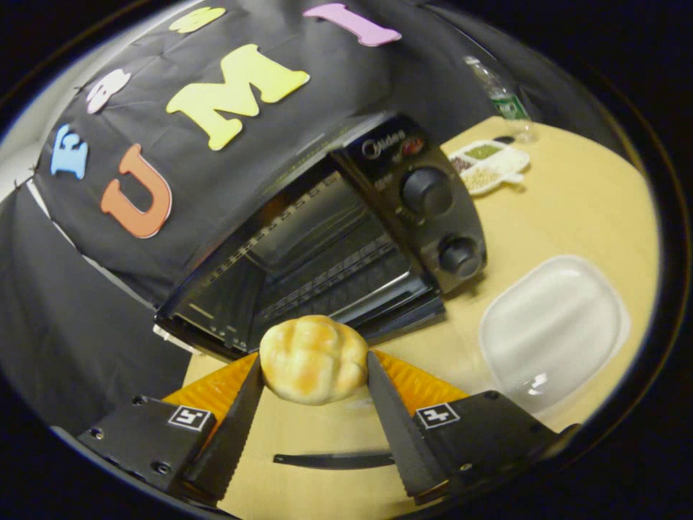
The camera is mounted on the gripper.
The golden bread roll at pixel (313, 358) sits 11.8 cm from the camera.
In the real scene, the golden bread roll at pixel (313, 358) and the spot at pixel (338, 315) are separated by 15.2 cm, point to point.
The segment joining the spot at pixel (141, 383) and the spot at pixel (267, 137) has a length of 92.8 cm.
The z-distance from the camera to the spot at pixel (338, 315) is 26.9 cm.
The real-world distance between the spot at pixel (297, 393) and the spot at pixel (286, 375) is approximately 1.4 cm.
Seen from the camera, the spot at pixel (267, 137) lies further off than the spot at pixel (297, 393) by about 40.1 cm.
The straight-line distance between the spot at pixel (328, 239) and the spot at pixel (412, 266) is 21.3 cm.
